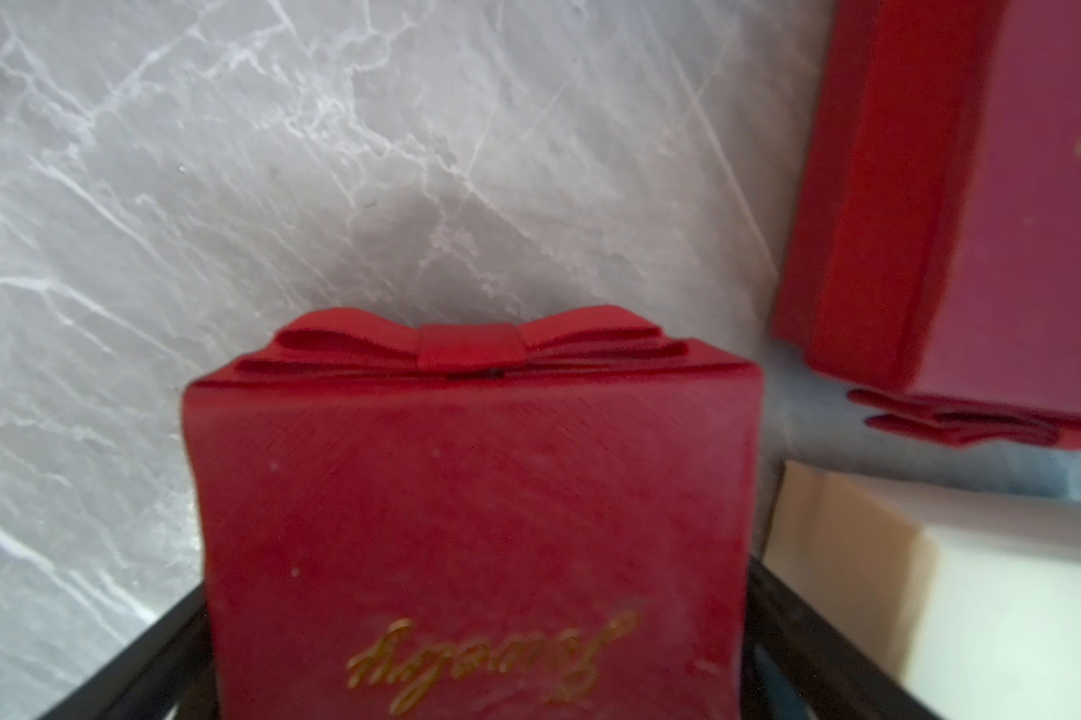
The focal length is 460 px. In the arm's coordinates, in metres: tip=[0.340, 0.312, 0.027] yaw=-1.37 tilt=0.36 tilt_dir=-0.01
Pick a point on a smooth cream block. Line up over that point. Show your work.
Smooth cream block: pixel (986, 585)
Where the gripper would land: (493, 572)
Error right in the picture ≈ 0.080 m
Error up in the picture ≈ 0.011 m (measured in the arm's xy plane; from this camera angle, the point appears below the landing spot)
Picture right, in the arm's axes = (cos(yaw), sin(yaw)) = (cos(-1.37), sin(-1.37)) = (0.199, -0.980)
Picture up, in the arm's axes = (-sin(yaw), cos(yaw)) = (0.980, 0.199)
Move = error right * picture right + error up * picture up = 0.080 * (0.199, -0.980) + 0.011 * (0.980, 0.199) = (0.027, -0.076) m
Goal = tip + move = (0.340, 0.312) + (0.027, -0.076) = (0.367, 0.236) m
Length of the move = sqrt(0.027^2 + (-0.076)^2) = 0.081 m
Lined up before the move (within 0.02 m)? 0.081 >= 0.02, so no
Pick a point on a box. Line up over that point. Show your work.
Box: pixel (472, 513)
Where the gripper would land: (493, 572)
Error right in the picture ≈ -0.005 m
Error up in the picture ≈ 0.026 m
Picture right, in the arm's axes = (cos(yaw), sin(yaw)) = (cos(-1.37), sin(-1.37)) = (0.199, -0.980)
Picture up, in the arm's axes = (-sin(yaw), cos(yaw)) = (0.980, 0.199)
Move = error right * picture right + error up * picture up = -0.005 * (0.199, -0.980) + 0.026 * (0.980, 0.199) = (0.024, 0.010) m
Goal = tip + move = (0.340, 0.312) + (0.024, 0.010) = (0.364, 0.322) m
Length of the move = sqrt(0.024^2 + 0.010^2) = 0.026 m
Lined up before the move (within 0.02 m)? 0.026 >= 0.02, so no
